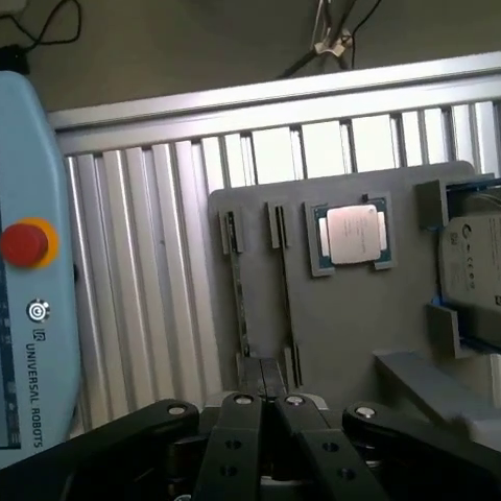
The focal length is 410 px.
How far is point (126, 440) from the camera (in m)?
0.091
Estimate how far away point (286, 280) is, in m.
0.318
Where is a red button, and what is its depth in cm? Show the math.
Location: (23, 242)
Edge pixels: (23, 223), (23, 266)
Apparent size = 266 - 223 = 43 px
Actual size ≈ 2.9 cm
Depth = focal length · actual size / apparent size = 410 · 2.9 / 43 = 27.7 cm
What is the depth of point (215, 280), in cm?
33.6
